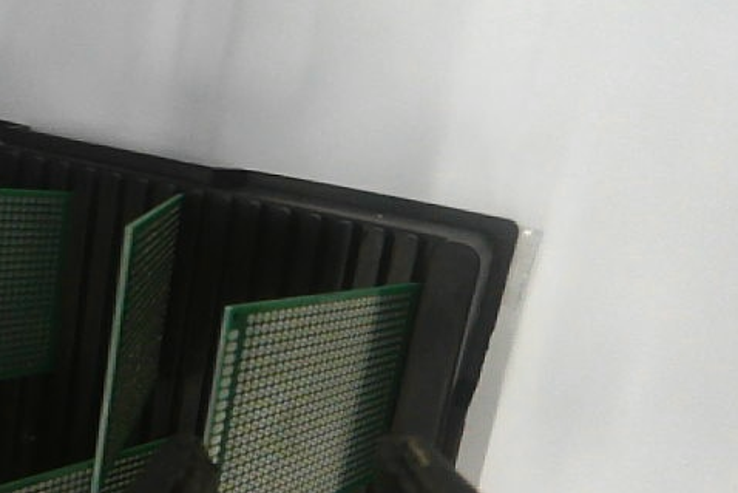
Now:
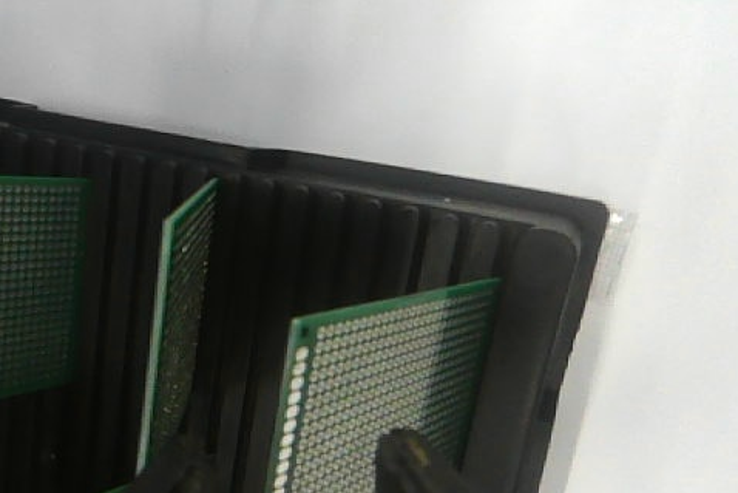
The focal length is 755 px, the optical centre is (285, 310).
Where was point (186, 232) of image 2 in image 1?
[147, 237]
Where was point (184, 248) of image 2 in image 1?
[145, 250]
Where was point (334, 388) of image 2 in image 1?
[263, 366]
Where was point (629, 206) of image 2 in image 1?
[536, 224]
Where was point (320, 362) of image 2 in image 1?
[250, 343]
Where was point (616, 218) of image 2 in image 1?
[525, 234]
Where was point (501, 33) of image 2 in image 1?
[431, 74]
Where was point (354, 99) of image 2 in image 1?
[306, 128]
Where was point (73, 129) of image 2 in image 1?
[59, 148]
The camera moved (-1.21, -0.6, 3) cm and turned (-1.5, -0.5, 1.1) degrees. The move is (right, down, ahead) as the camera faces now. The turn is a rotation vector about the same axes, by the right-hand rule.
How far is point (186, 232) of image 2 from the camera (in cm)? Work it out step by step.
Match in image 1: (147, 237)
Lens distortion: small
Without the rotation = (147, 237) rotated by (1.5, 0.5, -1.1) degrees = (152, 220)
Parallax in x = 152 - 186 = -34 px
Pixels from centre = 152 - 285 = -133 px
Depth = (focal length × move right - pixels from centre × move ahead) / parallax = (755 × (-1.21) - (-133) × 3) / (-34) = (-913.55 - (-399)) / (-34) = -514.55 / (-34) = 15.1 cm
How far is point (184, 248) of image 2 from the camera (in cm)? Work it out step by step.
Match in image 1: (145, 250)
Lens distortion: small
Without the rotation = (145, 250) rotated by (1.5, 0.5, -1.1) degrees = (150, 233)
Parallax in x = 150 - 184 = -34 px
Pixels from centre = 150 - 285 = -135 px
Depth = (focal length × move right - pixels from centre × move ahead) / parallax = (755 × (-1.21) - (-135) × 3) / (-34) = (-913.55 - (-405)) / (-34) = -508.55 / (-34) = 15.0 cm
